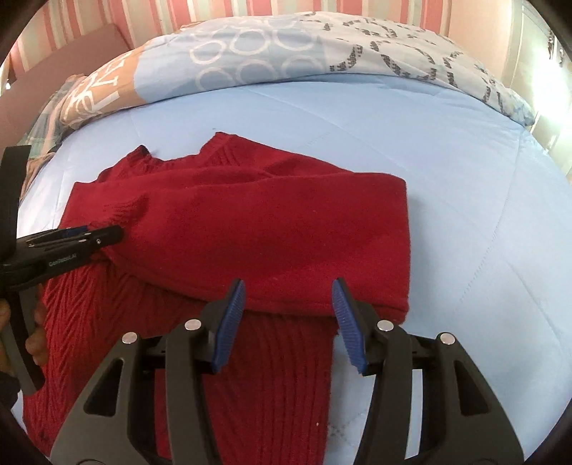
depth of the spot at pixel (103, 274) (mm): 172
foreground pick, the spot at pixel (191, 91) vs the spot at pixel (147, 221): spot at pixel (147, 221)
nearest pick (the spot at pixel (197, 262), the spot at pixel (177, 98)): spot at pixel (197, 262)
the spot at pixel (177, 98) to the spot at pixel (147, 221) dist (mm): 434
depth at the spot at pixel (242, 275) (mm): 156
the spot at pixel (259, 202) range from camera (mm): 174
